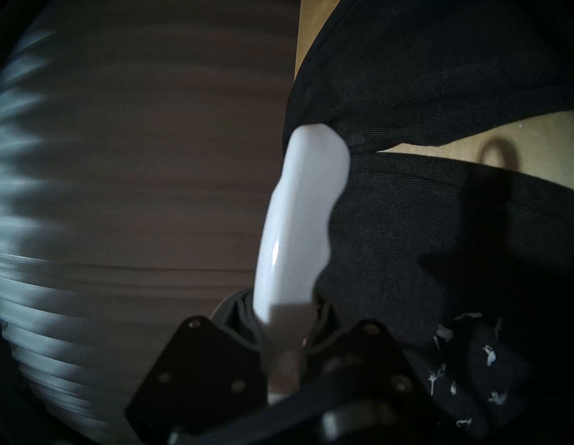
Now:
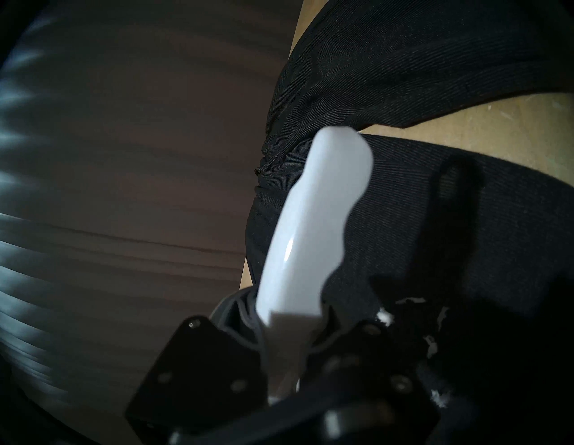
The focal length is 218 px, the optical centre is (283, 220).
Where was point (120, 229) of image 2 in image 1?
[149, 260]
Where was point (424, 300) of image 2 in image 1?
[481, 314]
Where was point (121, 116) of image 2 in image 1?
[137, 151]
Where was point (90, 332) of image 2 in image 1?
[129, 363]
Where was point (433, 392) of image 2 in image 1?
[492, 393]
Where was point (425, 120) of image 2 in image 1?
[459, 139]
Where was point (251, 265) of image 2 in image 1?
hidden
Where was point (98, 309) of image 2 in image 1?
[134, 339]
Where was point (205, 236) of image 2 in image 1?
[231, 257]
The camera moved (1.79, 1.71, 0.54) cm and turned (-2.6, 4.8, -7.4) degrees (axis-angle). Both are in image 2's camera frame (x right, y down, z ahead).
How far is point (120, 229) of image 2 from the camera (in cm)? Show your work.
Match in image 1: (149, 260)
Lens distortion: too large to triangulate
Depth ≈ 100.4 cm
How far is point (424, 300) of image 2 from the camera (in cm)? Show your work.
Match in image 1: (481, 314)
Lens distortion: too large to triangulate
Depth ≈ 9.8 cm
